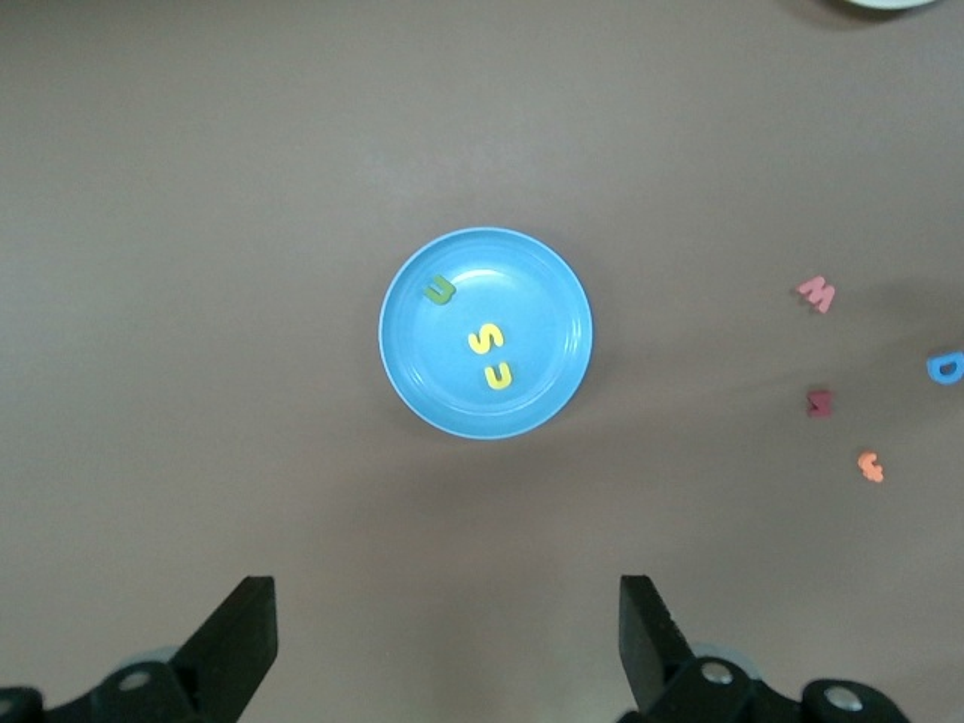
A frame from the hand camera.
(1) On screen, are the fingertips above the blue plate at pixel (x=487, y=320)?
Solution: no
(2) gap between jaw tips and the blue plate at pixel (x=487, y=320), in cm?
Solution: 40.6
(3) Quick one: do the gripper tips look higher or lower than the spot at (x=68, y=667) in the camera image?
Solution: higher
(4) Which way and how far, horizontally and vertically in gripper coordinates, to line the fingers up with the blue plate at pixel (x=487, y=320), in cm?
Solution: right: 1.0; up: 7.3
